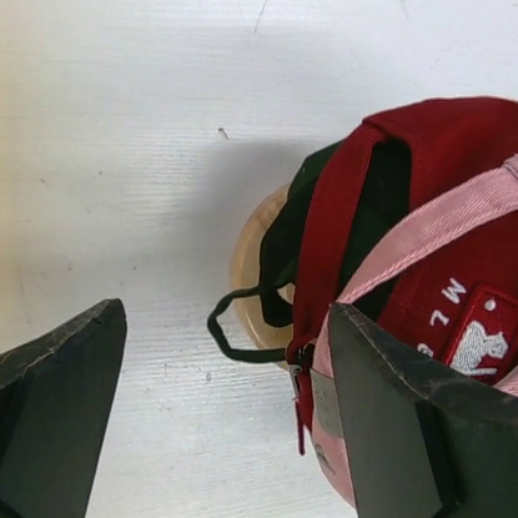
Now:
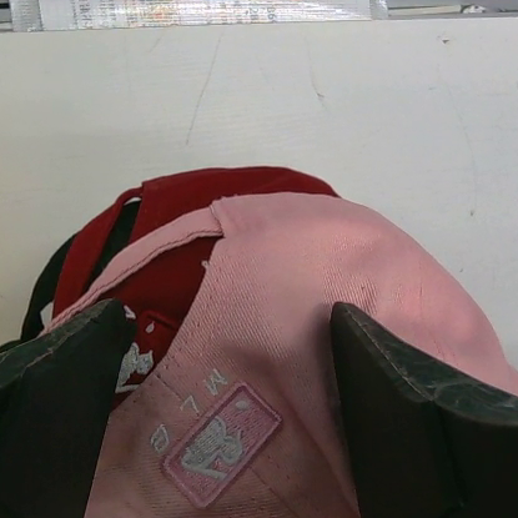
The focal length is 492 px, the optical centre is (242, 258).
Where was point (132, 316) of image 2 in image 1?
moved
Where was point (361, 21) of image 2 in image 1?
out of view
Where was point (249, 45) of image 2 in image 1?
out of view
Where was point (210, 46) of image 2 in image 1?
out of view
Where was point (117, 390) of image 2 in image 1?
moved
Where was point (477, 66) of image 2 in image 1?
out of view
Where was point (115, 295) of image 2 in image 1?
moved
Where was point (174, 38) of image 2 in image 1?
out of view
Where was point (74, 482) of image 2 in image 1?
on the gripper
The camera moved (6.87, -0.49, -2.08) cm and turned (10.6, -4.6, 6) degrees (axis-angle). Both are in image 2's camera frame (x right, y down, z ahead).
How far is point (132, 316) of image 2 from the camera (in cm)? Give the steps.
Same point in image 1: it moved, so can't triangulate
Depth: about 14.5 cm
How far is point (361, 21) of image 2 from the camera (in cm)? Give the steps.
Same point in image 1: out of view, so can't triangulate
Depth: about 42.6 cm
